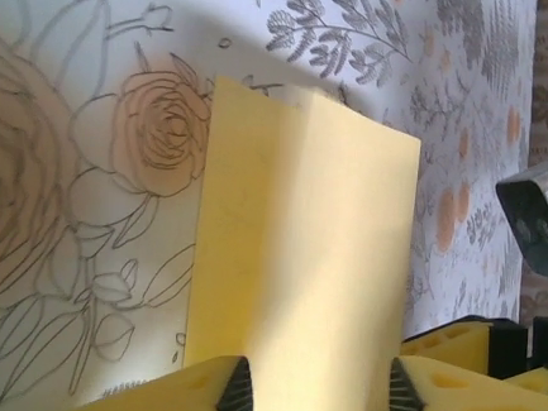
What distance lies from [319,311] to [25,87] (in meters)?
0.098

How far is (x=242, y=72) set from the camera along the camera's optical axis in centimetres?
12.3

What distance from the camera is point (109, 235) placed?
0.314ft

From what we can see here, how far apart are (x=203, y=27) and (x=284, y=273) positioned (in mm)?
67

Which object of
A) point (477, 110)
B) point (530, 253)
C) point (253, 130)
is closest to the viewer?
point (253, 130)

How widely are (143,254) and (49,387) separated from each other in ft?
0.094

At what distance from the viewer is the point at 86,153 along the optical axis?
90 mm

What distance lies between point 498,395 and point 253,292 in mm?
73

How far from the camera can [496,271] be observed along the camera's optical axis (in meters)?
0.442

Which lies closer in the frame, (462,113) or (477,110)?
(462,113)

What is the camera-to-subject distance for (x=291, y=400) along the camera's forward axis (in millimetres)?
140

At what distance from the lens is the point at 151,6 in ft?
0.324

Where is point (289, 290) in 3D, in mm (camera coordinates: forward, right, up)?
(138, 4, -24)

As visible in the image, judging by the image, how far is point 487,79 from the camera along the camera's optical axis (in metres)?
0.353

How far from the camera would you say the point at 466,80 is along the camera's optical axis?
301 mm

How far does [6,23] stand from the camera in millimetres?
77

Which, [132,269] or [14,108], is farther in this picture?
[132,269]

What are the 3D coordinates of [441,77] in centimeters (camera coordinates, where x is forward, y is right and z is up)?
(25.8, 9.0, 6.9)

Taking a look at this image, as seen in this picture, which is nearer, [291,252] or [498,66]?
[291,252]

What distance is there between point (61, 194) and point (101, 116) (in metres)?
0.016

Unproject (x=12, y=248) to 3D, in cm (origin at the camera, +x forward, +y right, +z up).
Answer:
(8.1, -4.1, -0.7)

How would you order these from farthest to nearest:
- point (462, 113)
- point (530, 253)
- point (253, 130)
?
point (462, 113) → point (530, 253) → point (253, 130)
